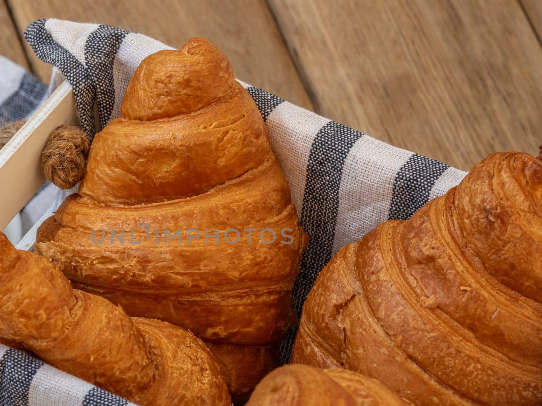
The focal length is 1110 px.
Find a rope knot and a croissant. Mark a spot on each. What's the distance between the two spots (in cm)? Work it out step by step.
Rope knot: at (65, 156), depth ≈ 37.4 cm
Croissant: at (186, 212), depth ≈ 35.3 cm
Gap across the image ≈ 4.5 cm
Depth gap = 37.4 − 35.3 = 2.1 cm
Total distance = √(gap across the image² + depth gap²) = √(4.5² + 2.1²) = 5.0 cm
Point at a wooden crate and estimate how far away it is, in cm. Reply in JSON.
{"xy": [11, 174], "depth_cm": 37.8}
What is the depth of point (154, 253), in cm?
35.1
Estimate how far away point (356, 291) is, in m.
0.341
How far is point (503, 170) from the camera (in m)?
0.319
